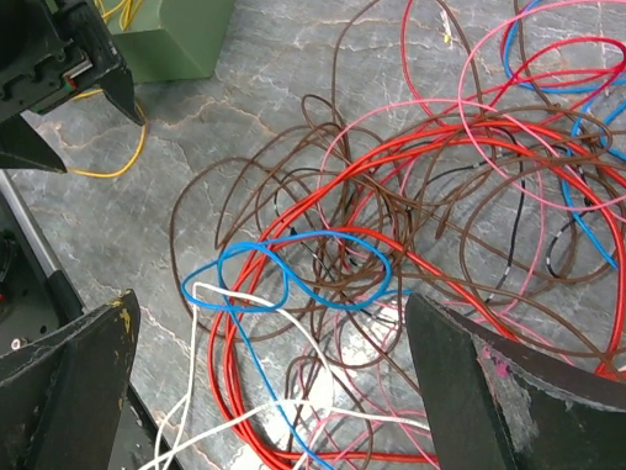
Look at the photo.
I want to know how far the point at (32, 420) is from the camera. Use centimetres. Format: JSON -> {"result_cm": 8.1}
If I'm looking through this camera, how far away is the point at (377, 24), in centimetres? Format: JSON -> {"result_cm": 32.6}
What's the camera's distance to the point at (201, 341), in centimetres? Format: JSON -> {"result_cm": 29.2}
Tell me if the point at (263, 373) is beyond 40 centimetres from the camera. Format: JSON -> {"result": false}
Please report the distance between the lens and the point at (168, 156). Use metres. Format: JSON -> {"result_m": 0.355}
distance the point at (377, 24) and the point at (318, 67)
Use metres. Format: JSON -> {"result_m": 0.048}
